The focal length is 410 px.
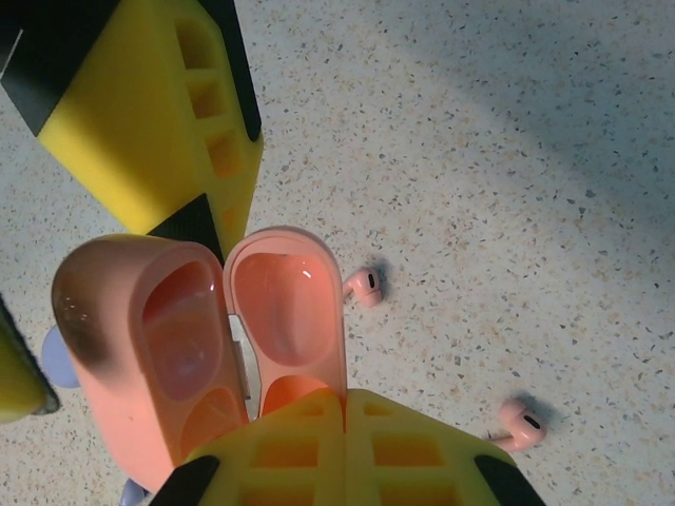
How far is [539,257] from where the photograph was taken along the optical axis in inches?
8.11

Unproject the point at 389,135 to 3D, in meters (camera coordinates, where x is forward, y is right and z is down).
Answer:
(0.242, 0.030, -0.071)

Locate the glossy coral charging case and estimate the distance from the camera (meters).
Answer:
(158,337), 0.069 meters

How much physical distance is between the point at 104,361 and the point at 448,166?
200mm

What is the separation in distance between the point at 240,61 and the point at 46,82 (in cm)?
4.4

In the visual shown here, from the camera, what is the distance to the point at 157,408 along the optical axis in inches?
2.66

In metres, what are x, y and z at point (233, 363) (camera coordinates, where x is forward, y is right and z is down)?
(0.085, -0.022, 0.022)

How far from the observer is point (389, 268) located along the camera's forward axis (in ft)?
0.76

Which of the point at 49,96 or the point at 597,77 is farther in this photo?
the point at 597,77

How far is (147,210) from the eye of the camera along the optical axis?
0.315ft

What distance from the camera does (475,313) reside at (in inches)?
8.39

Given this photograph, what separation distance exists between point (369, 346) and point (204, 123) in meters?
0.17

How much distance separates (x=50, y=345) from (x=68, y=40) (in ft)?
0.89

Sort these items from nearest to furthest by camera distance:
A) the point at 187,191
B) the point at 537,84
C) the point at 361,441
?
the point at 361,441 < the point at 187,191 < the point at 537,84

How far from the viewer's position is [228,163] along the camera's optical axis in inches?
3.85

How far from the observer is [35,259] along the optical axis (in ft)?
1.09

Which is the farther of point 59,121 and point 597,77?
point 597,77

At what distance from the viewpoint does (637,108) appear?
0.20 meters
